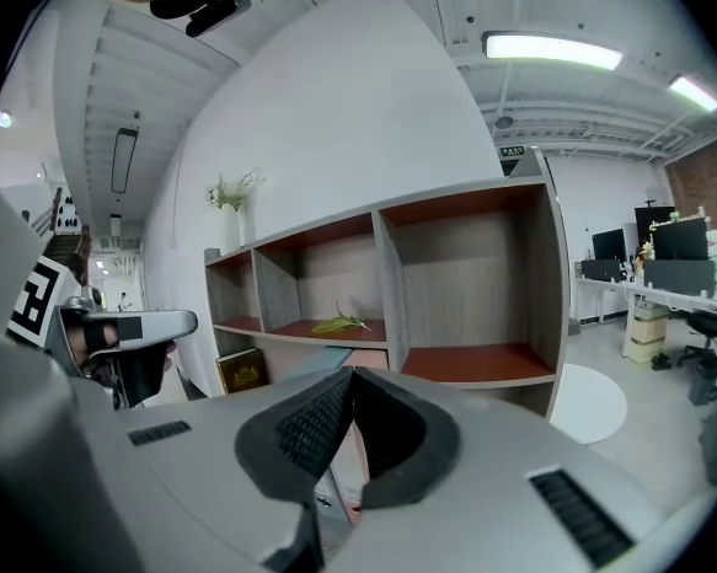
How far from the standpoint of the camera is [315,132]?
1.460ft

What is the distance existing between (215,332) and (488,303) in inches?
31.08

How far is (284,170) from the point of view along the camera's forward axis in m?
0.51

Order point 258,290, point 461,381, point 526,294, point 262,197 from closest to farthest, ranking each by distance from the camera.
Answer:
point 461,381 → point 526,294 → point 258,290 → point 262,197

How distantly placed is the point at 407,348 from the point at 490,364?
0.16 m

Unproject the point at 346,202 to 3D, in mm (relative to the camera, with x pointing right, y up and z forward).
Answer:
(-31, 209, 432)

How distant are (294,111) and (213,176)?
0.60 metres

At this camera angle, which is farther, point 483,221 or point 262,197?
point 262,197

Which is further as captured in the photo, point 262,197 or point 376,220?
point 262,197

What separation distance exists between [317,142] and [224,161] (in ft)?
2.00

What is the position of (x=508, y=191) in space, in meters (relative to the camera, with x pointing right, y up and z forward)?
(0.207, 0.129, 0.194)

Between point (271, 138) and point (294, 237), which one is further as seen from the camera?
point (271, 138)

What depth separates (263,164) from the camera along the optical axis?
55.0cm

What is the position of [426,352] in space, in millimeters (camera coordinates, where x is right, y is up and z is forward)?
(138, -135, 356)

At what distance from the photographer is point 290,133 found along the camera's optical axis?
1.588 ft

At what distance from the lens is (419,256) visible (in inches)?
14.47

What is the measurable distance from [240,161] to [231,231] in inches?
14.06

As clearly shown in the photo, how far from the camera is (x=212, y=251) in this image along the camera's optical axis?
54.4cm

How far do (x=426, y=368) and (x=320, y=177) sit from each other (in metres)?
0.52

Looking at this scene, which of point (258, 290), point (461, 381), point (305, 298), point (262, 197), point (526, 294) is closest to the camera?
point (461, 381)

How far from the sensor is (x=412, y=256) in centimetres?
37.4

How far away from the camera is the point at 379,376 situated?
3.86 inches

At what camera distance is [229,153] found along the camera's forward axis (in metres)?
0.65
